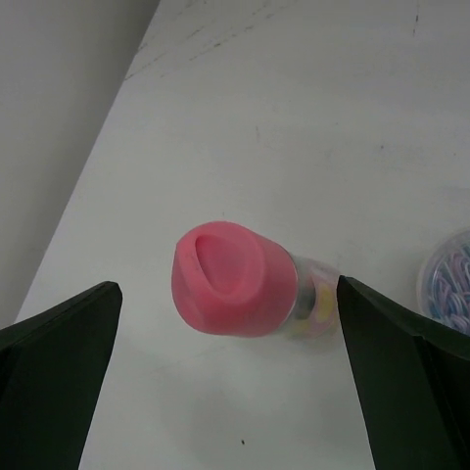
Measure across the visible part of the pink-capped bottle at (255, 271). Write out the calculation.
Real span ≈ 3.8 cm
Edge pixels: (253, 335), (257, 234)
Span in the image = √((257 − 253)² + (335 − 234)²) = 101 px
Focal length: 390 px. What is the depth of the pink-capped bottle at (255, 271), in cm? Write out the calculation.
Distance from the camera = focal length × real span / span in the image = 390 × 3.8 / 101 = 14.7 cm
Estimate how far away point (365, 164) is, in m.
0.251
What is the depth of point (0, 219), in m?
0.409
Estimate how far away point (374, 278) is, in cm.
22.9
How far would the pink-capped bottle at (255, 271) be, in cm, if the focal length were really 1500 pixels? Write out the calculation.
Distance from the camera = focal length × real span / span in the image = 1500 × 3.8 / 101 = 56.4 cm
